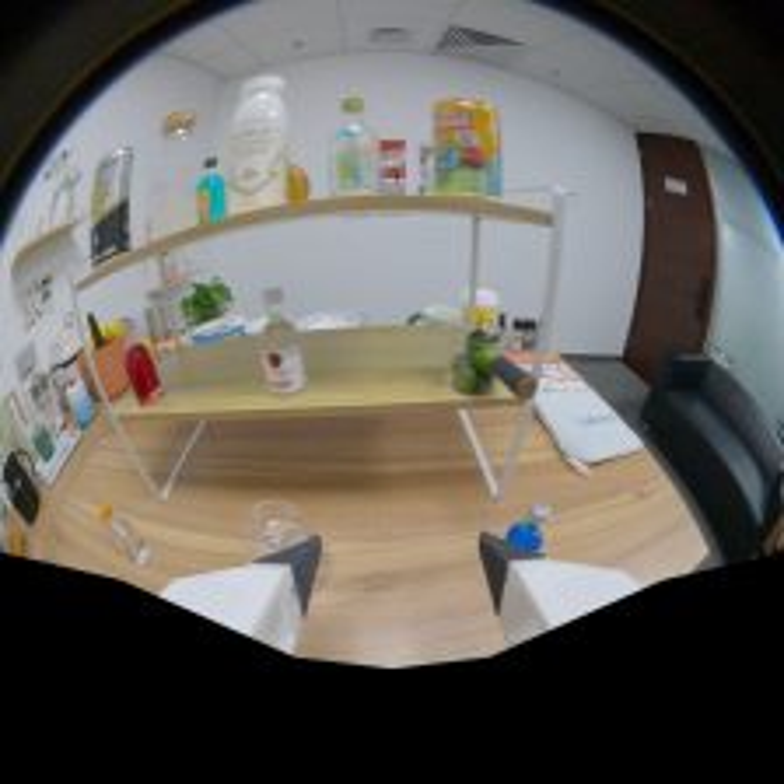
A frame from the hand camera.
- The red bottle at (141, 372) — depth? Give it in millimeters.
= 249
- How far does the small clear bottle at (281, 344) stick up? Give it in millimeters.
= 252
